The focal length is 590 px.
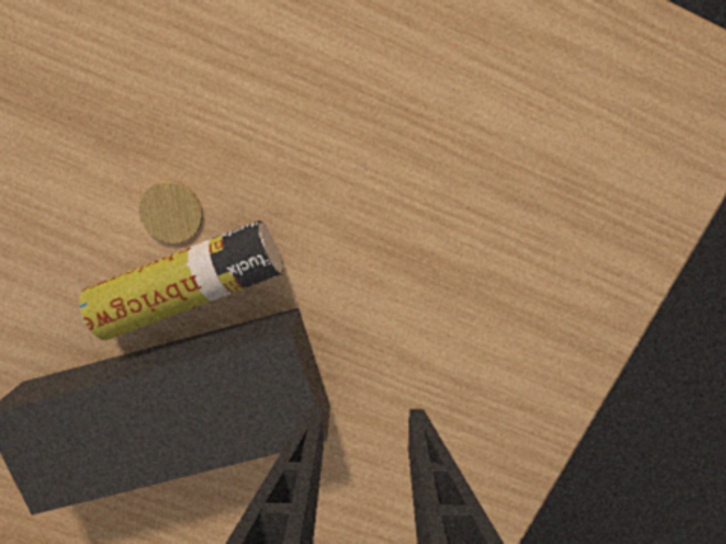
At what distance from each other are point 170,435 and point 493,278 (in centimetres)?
13.3

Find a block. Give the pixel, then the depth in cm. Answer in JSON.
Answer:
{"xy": [159, 413], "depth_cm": 21.2}

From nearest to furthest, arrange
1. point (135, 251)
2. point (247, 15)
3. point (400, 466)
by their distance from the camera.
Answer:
point (247, 15) < point (135, 251) < point (400, 466)

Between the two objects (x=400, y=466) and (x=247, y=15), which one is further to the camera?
(x=400, y=466)

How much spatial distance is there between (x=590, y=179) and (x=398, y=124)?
7.3 cm

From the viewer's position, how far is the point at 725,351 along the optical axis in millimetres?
1060

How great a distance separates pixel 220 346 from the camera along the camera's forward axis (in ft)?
0.693

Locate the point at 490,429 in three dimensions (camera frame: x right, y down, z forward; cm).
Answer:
(5.3, 6.5, 24.6)

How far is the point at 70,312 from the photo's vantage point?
0.230 meters

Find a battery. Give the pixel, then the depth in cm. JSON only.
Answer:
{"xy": [180, 281], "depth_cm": 20.5}

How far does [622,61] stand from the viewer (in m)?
0.207

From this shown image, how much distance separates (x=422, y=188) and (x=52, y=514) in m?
0.209

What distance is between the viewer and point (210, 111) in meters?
0.210

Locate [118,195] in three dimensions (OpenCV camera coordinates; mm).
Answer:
(-90, -28, 218)

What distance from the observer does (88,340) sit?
0.233 m

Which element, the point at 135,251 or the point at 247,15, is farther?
the point at 135,251

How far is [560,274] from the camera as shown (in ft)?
0.747

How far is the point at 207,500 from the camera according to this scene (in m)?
0.253

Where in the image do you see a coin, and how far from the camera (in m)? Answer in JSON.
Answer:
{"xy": [171, 212], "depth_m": 0.218}

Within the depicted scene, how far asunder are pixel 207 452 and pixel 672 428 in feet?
3.634
